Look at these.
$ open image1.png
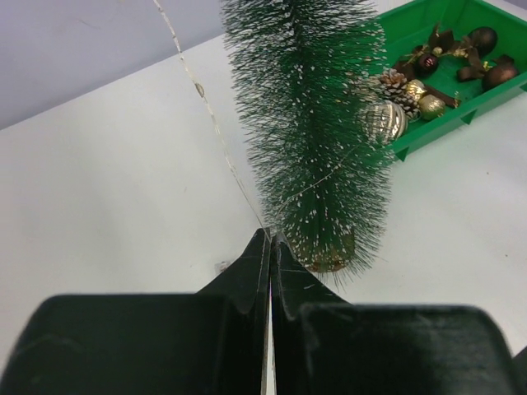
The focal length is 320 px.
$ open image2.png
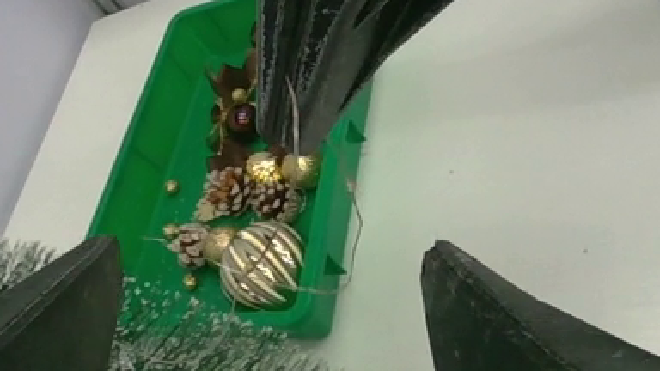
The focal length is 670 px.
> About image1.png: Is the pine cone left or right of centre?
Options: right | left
right
